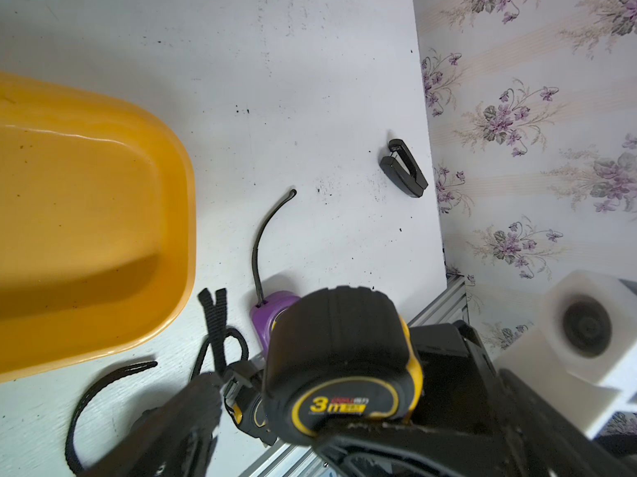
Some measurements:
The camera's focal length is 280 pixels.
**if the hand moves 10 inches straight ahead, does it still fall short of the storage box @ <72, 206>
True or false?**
False.

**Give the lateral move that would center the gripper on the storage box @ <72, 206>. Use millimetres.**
224 millimetres left.

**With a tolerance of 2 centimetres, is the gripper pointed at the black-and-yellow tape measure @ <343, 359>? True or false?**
True.

